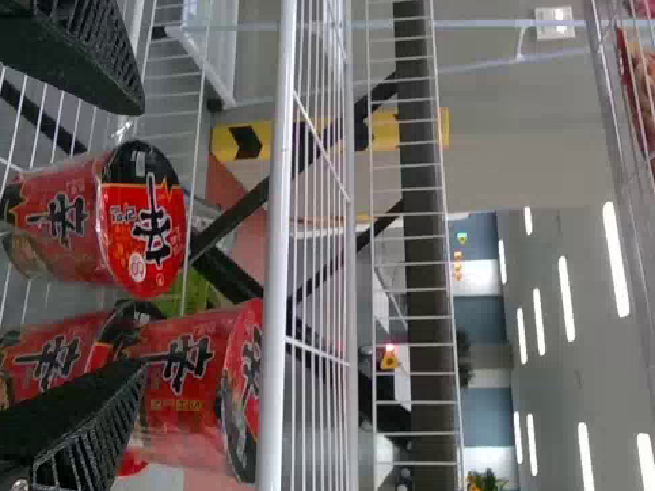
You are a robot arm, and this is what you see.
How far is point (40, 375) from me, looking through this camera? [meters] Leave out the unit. 0.41
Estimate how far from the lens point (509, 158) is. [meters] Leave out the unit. 1.78
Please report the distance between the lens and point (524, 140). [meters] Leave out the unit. 1.66
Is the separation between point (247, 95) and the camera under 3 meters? Yes.
